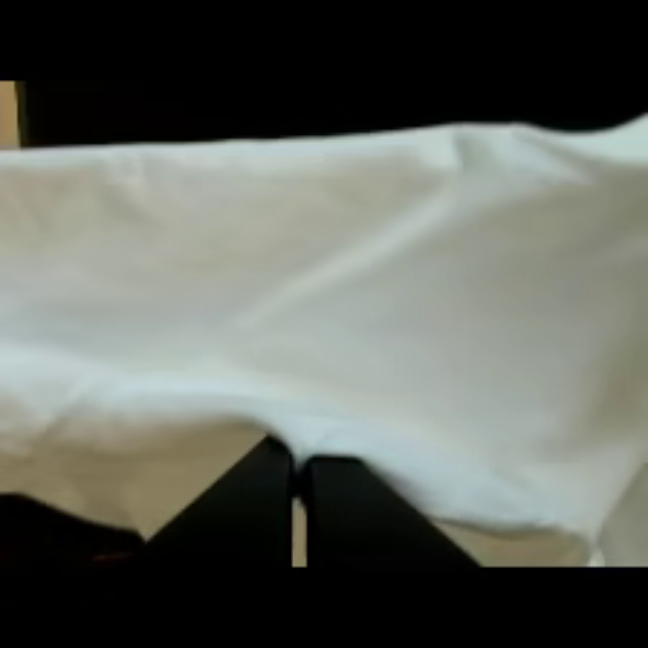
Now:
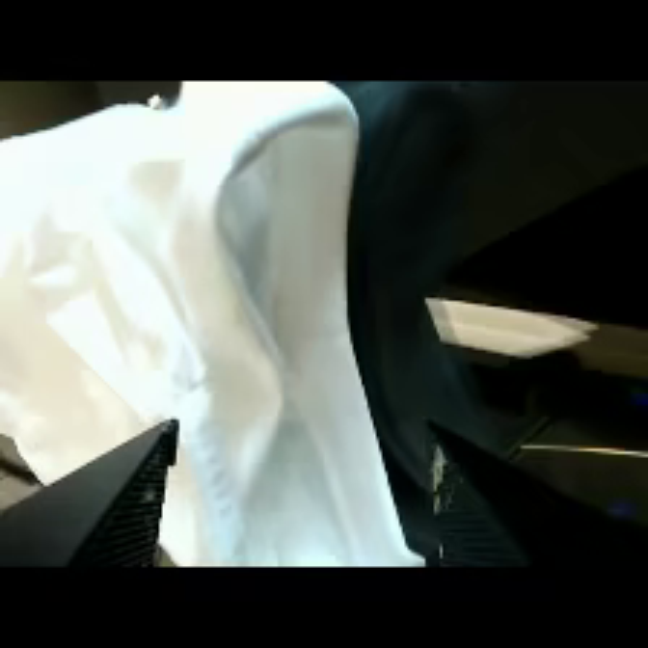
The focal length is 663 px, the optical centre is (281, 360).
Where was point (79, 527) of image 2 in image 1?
on the gripper
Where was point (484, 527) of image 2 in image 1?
on the gripper
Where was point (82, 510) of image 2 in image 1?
on the gripper
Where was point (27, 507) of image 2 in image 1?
on the gripper
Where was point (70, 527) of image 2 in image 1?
on the gripper
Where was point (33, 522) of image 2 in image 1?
on the gripper
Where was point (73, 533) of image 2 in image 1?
on the gripper
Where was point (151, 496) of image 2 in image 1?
on the gripper
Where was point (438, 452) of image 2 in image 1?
on the gripper
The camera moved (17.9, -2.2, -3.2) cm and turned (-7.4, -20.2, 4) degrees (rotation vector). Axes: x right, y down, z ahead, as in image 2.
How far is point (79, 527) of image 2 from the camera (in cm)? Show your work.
In image 1: it moves with the camera, so can't triangulate
Depth: about 11.2 cm
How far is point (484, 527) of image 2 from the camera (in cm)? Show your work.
In image 1: it moves with the camera, so can't triangulate
Depth: about 12.7 cm
